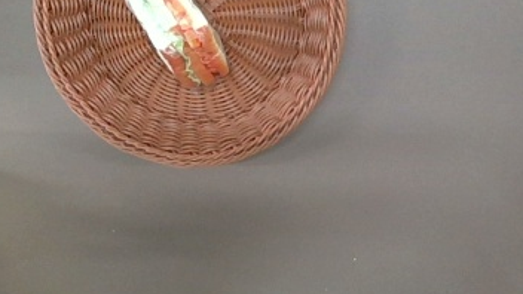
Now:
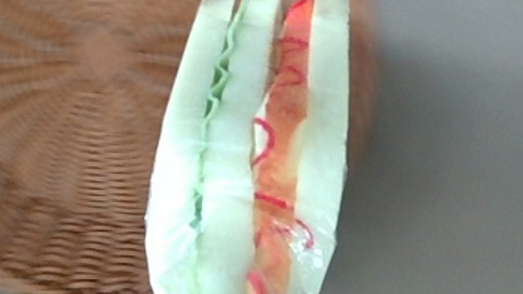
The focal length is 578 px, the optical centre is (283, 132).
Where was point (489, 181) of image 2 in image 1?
[421, 48]
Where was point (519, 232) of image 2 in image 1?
[443, 74]
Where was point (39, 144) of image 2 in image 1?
[162, 83]
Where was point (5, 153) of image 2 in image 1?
[142, 93]
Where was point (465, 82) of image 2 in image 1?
out of view
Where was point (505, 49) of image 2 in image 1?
out of view
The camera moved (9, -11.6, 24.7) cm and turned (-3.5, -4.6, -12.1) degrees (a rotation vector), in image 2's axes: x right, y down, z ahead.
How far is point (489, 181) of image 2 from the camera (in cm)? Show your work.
Match in image 1: (421, 48)
Lens distortion: small
With the camera's turn undone = (421, 48) rotated by (3.5, 4.6, 12.1) degrees = (491, 46)
Disparity in y = 46 − 181 = -135 px
Pixels from centre = 46 − 132 = -86 px
Depth = (focal length × move down − pixels from centre × move ahead) ÷ disparity = (578 × (-11.6) − (-86) × 24.7) ÷ (-135) = (-6704.8 − (-2124.2)) ÷ (-135) = -4580.6 ÷ (-135) = 33.9 cm
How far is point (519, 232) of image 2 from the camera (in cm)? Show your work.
Match in image 1: (443, 74)
Lens distortion: small
With the camera's turn undone = (443, 74) rotated by (3.5, 4.6, 12.1) degrees = (508, 77)
Disparity in y = 77 − 232 = -155 px
Pixels from centre = 77 − 132 = -55 px
Depth = (focal length × move down − pixels from centre × move ahead) ÷ disparity = (578 × (-11.6) − (-55) × 24.7) ÷ (-155) = (-6704.8 − (-1358.5)) ÷ (-155) = -5346.3 ÷ (-155) = 34.5 cm
